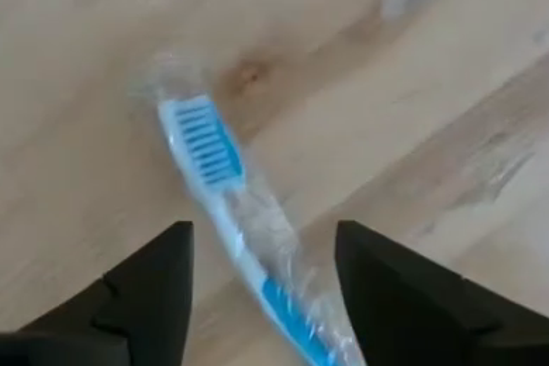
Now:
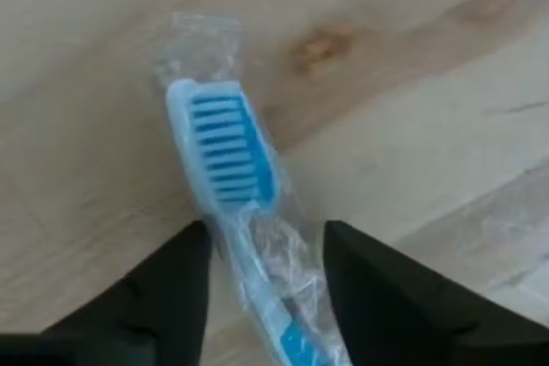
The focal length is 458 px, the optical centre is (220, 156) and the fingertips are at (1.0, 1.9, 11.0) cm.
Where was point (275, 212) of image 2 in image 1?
[246, 188]
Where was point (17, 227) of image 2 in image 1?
[44, 232]
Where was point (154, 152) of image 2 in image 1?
[143, 160]
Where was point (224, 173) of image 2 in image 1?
[206, 161]
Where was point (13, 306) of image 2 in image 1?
[45, 295]
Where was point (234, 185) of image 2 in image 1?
[215, 168]
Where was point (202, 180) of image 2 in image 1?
[191, 169]
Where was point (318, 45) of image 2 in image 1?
[248, 71]
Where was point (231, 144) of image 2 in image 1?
[209, 139]
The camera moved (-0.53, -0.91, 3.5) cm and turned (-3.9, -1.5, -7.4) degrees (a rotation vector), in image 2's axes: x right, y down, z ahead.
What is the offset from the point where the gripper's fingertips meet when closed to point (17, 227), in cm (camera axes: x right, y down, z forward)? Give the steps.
Match in image 1: (44, 232)
Lens distortion: small
Without the rotation = (44, 232) rotated by (3.9, 1.5, 7.4) degrees = (53, 178)
Parallax in y = 178 - 227 = -49 px
Pixels from centre = 178 - 156 = 22 px
Depth = (focal length * move down - pixels from centre * move ahead) / parallax = (458 * (-0.91) - 22 * 3.5) / (-49) = (-416.78 - 77) / (-49) = -493.78 / (-49) = 10.1 cm
Right of the camera = (x - centre x) * depth / focal length = (17 - 220) * 10.1 / 458 = -4.5 cm
Down from the camera = (y - centre y) * depth / focal length = (227 - 156) * 10.1 / 458 = 1.6 cm
From the fingertips = (right, down, depth) - fingertips = (-4.5, 1.6, 10.1) - (1.0, 1.9, 11.0) = (-5.5, -0.3, -0.9) cm
Is that point where the fingertips would close? no
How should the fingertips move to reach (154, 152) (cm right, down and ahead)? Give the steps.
Match in image 1: (143, 160)
Lens distortion: small
Without the rotation = (143, 160) rotated by (3.9, 1.5, 7.4) degrees = (157, 120)
Parallax in y = 120 - 152 = -32 px
Pixels from centre = 120 - 156 = -36 px
Depth = (focal length * move down - pixels from centre * move ahead) / parallax = (458 * (-0.91) - (-36) * 3.5) / (-32) = (-416.78 - (-126)) / (-32) = -290.78 / (-32) = 9.1 cm
Right of the camera = (x - centre x) * depth / focal length = (154 - 220) * 9.1 / 458 = -1.3 cm
Down from the camera = (y - centre y) * depth / focal length = (152 - 156) * 9.1 / 458 = -0.1 cm
From the fingertips = (right, down, depth) - fingertips = (-1.3, -0.1, 9.1) - (1.0, 1.9, 11.0) = (-2.3, -2.0, -1.9) cm
Is that point where the fingertips would close? no
